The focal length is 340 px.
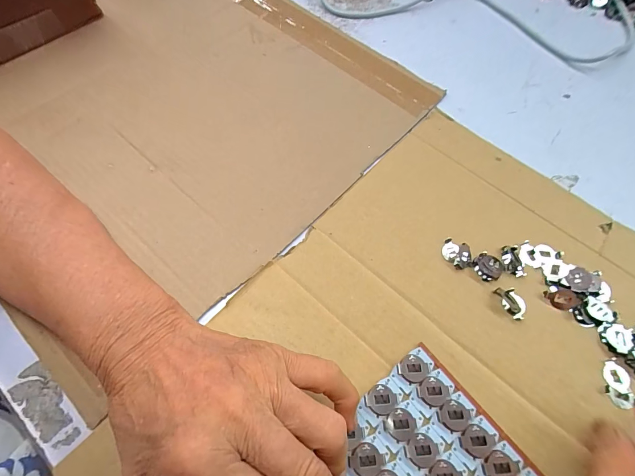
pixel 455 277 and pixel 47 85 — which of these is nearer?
pixel 455 277

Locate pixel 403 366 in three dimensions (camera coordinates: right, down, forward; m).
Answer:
(0.058, 0.086, 0.226)

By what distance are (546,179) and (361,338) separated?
0.770ft

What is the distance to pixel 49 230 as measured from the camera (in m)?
0.207

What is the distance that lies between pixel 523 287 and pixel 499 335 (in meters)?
0.045

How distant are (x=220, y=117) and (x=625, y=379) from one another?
38.7 cm

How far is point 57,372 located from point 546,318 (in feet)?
1.126

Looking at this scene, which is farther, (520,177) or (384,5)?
(384,5)

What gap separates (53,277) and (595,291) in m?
0.365

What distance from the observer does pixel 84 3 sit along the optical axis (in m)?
0.355

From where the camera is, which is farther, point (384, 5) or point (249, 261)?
point (384, 5)

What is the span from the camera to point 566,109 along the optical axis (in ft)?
1.177

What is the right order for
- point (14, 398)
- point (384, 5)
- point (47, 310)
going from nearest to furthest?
point (47, 310) < point (14, 398) < point (384, 5)

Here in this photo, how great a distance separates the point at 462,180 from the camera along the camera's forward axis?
1.015 ft

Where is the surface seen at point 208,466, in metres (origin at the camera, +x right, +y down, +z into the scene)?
(-0.046, 0.097, 0.142)

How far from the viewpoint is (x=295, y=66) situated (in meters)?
0.364

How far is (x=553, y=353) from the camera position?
0.240 metres

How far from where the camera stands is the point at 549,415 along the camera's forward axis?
0.221 m

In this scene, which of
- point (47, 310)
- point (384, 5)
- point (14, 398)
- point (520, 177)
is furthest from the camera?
point (384, 5)

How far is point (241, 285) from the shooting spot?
9.89 inches

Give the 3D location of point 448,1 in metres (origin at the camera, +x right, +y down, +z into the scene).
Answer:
(0.171, -0.309, 0.440)

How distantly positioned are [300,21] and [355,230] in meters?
0.294

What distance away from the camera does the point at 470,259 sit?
0.877ft
